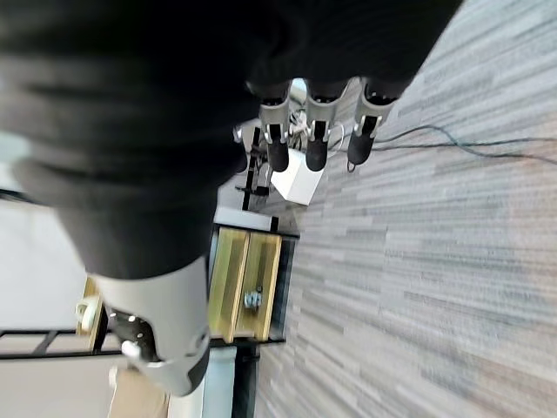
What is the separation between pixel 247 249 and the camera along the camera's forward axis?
4.288ft

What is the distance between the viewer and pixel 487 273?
62.4 cm

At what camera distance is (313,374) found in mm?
1106

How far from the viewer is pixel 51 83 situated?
42 millimetres

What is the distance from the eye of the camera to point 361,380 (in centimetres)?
89.2

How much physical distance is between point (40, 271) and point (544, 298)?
5.519 ft

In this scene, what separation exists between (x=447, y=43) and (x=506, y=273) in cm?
68.7

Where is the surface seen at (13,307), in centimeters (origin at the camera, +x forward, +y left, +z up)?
(115.7, 108.1, -36.9)

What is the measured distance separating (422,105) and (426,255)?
0.471 meters

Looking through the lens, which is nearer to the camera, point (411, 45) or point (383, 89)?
point (411, 45)

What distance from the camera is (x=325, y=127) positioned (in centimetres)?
15.7

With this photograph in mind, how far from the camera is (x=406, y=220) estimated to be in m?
0.841

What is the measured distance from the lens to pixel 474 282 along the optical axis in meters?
0.645

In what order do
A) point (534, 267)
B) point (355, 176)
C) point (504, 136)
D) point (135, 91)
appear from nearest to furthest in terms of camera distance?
point (135, 91)
point (534, 267)
point (504, 136)
point (355, 176)

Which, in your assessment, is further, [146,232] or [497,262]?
[497,262]

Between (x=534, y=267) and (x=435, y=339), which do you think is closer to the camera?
(x=534, y=267)

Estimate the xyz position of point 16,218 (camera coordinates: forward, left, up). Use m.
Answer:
(1.173, 1.080, 0.016)

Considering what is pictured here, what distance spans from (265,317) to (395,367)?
0.676m

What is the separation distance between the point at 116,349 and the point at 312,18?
4.208ft

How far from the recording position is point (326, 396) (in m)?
1.020

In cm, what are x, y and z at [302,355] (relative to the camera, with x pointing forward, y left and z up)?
(119.6, -16.2, -58.7)

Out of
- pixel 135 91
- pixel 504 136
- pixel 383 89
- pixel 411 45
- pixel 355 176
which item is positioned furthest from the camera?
pixel 355 176

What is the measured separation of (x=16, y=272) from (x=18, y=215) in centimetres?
24.4
